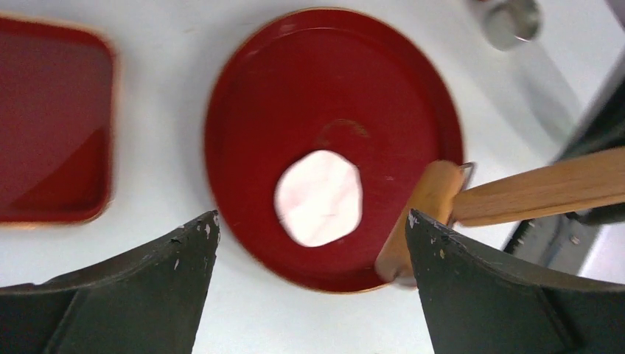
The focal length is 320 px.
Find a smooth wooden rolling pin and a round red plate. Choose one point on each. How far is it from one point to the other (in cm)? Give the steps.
Smooth wooden rolling pin: at (575, 184), depth ≈ 16.1 cm
Round red plate: at (329, 85), depth ≈ 35.5 cm
Offset in the image plane ≈ 15.9 cm
Depth offset = 35.5 - 16.1 = 19.4 cm
Total distance = √(offset in the image plane² + depth offset²) = √(15.9² + 19.4²) = 25.1 cm
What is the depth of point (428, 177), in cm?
23.4
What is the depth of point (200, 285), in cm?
12.3
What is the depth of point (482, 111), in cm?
43.3
